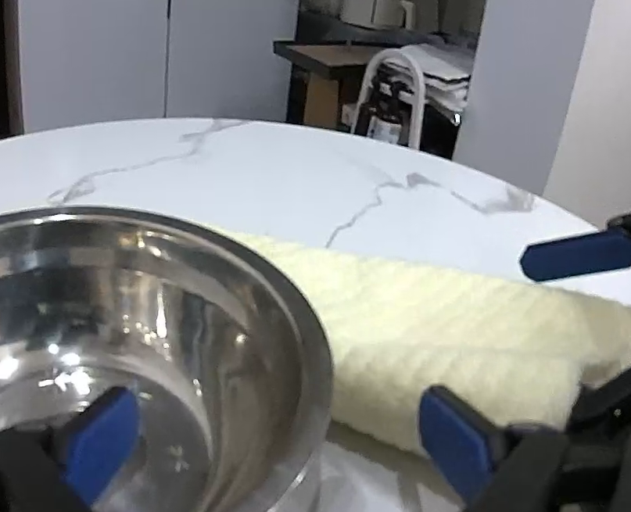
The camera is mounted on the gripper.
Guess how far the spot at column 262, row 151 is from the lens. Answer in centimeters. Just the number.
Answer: 40.1
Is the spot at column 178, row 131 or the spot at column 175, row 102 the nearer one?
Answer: spot at column 178, row 131
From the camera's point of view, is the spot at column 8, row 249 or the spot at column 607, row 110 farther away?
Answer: spot at column 607, row 110
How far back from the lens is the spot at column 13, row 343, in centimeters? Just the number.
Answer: 18.7
